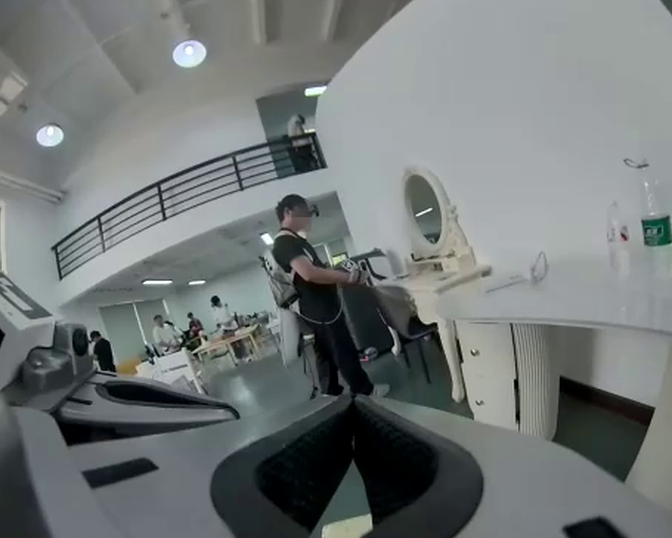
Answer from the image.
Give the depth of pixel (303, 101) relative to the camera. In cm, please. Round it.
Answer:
About 394 cm
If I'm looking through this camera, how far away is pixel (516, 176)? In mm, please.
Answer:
About 833 mm
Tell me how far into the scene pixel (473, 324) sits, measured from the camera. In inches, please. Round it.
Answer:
About 26 in
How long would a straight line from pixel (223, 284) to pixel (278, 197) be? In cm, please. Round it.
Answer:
About 239 cm
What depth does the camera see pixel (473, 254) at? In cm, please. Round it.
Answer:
About 127 cm
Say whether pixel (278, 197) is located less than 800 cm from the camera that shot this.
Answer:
Yes
